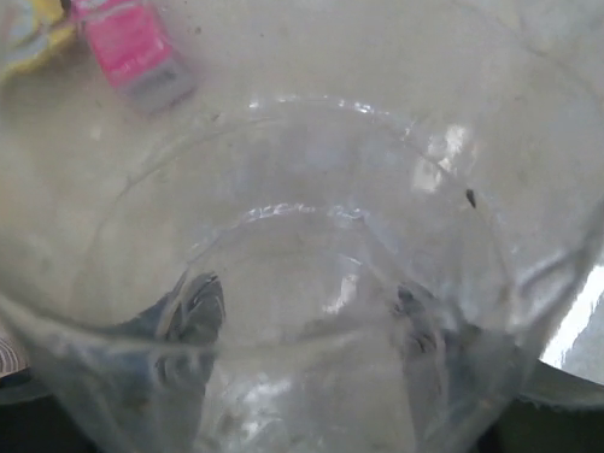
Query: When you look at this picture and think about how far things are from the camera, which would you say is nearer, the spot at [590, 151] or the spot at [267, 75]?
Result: Between the spot at [590, 151] and the spot at [267, 75], the one more in the foreground is the spot at [590, 151].
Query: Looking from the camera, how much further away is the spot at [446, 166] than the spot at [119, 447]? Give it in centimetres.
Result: Measured from the camera, the spot at [446, 166] sits behind the spot at [119, 447] by 14.3cm.
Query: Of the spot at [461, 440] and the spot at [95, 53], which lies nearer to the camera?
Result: Measured from the camera, the closer of the spot at [461, 440] and the spot at [95, 53] is the spot at [461, 440].
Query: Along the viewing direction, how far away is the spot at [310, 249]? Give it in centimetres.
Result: The range from the camera to the spot at [310, 249] is 22.8cm.
